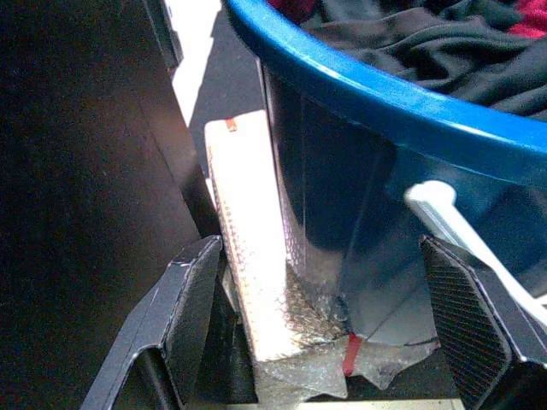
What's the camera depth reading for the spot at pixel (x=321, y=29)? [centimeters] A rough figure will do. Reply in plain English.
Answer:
Its depth is about 21 cm.
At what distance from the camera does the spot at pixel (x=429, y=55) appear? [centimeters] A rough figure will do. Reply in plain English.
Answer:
About 18 cm from the camera.
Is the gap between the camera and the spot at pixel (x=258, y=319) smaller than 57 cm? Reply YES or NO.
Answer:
YES.
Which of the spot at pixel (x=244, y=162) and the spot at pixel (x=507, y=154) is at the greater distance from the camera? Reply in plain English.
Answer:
It would be the spot at pixel (x=244, y=162).
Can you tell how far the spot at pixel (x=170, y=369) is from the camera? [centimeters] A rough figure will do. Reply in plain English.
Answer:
Maybe 7 cm.
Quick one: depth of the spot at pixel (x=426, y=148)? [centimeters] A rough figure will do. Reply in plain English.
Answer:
About 10 cm from the camera.
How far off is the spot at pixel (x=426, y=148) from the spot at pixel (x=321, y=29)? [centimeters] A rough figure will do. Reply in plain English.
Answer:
The distance is about 14 cm.
